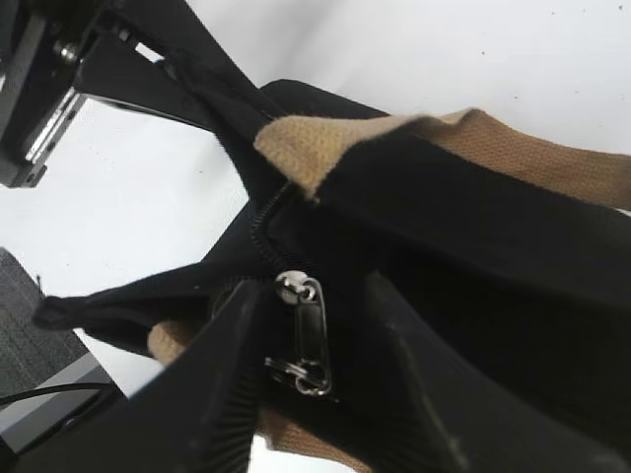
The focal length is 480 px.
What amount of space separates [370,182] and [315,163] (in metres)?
0.017

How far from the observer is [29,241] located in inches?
14.23

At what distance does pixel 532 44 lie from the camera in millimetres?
287

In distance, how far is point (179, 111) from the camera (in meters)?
0.168

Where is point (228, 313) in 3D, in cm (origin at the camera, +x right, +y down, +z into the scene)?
(-1.8, 1.9, 9.8)

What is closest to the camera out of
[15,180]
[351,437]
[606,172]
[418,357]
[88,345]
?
[418,357]

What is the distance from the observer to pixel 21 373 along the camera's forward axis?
3.979 ft

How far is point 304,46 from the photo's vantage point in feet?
1.049

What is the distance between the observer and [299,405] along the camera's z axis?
12.7 cm

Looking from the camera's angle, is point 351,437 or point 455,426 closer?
point 455,426

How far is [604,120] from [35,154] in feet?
0.935

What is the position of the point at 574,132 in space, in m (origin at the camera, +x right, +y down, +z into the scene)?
(0.147, -0.049, 0.279)

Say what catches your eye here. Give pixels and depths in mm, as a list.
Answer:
- black toothed track (261, 222): 129 mm

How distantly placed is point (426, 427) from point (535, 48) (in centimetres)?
28.0

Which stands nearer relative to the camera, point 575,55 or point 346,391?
point 346,391

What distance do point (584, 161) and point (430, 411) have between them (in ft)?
0.642

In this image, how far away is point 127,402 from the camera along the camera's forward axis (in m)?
0.071

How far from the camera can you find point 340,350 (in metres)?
0.124
